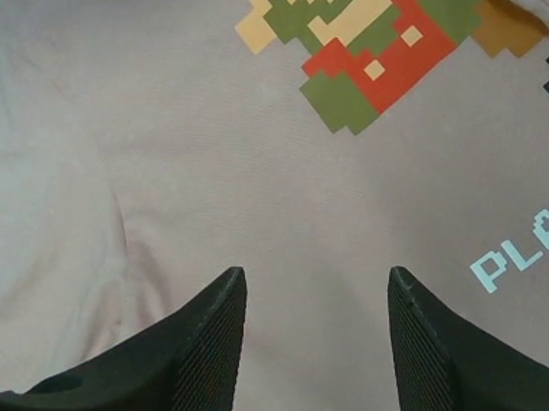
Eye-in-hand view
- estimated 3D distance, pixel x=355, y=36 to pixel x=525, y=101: 0.077 m
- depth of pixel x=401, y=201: 0.227 m
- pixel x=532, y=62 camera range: 0.206 m
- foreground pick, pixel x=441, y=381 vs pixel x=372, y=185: Pixel x=441, y=381
